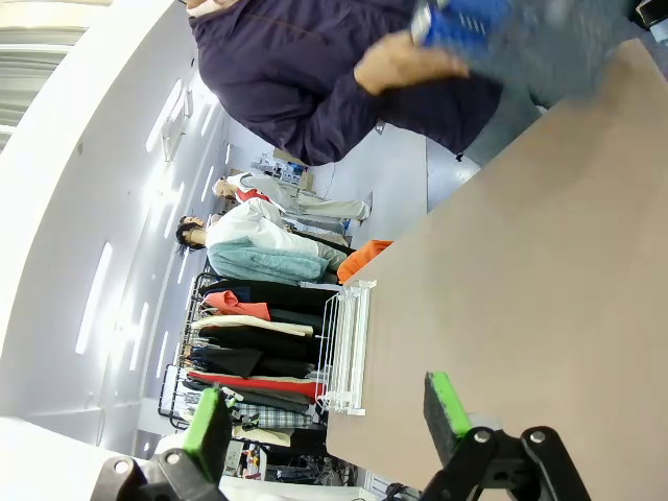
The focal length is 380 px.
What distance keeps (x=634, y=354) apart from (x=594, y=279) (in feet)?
0.369

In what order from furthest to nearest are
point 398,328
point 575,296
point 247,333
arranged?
1. point 247,333
2. point 398,328
3. point 575,296

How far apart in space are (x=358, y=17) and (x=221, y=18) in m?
0.274

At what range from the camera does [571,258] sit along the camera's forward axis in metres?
0.434

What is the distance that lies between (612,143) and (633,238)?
0.439 ft

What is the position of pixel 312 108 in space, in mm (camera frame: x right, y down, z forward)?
(-43, -294, 703)

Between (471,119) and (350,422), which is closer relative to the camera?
(471,119)

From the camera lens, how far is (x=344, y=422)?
1.084 meters

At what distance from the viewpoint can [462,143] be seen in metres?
0.777

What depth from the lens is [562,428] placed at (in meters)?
0.374

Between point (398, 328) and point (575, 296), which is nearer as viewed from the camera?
point (575, 296)

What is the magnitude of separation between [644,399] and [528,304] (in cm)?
23.8

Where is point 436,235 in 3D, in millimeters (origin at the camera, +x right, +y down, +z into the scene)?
(225, -50, 813)

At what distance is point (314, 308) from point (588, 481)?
158.2 centimetres

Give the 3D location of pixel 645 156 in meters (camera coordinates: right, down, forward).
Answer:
(0.367, -0.120, 0.326)

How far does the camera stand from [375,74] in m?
0.579

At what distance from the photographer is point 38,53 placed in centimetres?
188.0

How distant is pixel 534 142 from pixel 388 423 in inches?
26.32

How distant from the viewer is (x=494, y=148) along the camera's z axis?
78.6 cm

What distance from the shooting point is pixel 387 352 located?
0.923 m

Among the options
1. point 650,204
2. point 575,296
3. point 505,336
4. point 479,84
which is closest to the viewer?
point 650,204

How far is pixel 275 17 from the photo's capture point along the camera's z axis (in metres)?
0.615

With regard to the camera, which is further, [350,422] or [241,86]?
[350,422]
